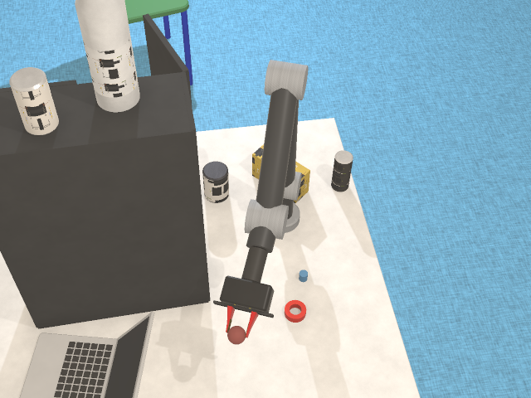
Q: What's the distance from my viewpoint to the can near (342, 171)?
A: 2.09m
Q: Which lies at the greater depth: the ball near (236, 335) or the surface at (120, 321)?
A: the surface at (120, 321)
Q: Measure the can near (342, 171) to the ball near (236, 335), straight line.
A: 0.73m
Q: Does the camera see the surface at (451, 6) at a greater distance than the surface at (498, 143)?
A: yep
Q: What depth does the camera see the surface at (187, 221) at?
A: 1.63m
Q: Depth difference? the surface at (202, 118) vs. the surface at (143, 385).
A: 1.59m
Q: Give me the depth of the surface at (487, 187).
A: 3.11m
